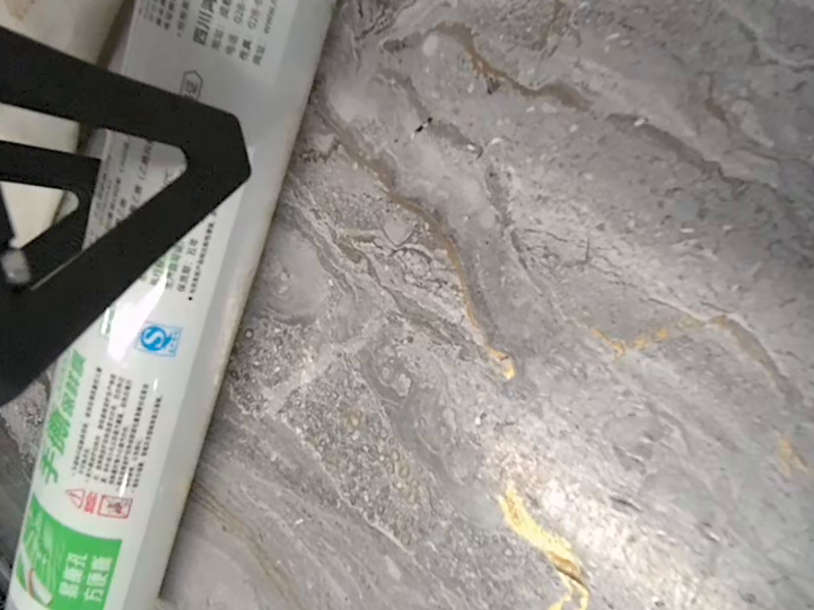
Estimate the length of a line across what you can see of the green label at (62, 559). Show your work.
Actual span ≈ 2.9 cm
Edges: (21, 549), (112, 573)
Span in the image = √((112 − 21)² + (573 − 549)²) = 94 px
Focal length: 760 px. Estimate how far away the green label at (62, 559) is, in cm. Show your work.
Depth = focal length × actual span / span in the image = 760 × 2.9 / 94 = 23.4 cm
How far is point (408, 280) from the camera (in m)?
0.205
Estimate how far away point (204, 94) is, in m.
0.198
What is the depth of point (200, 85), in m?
0.197
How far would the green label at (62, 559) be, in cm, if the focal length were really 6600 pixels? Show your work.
Depth = focal length × actual span / span in the image = 6600 × 2.9 / 94 = 203.6 cm
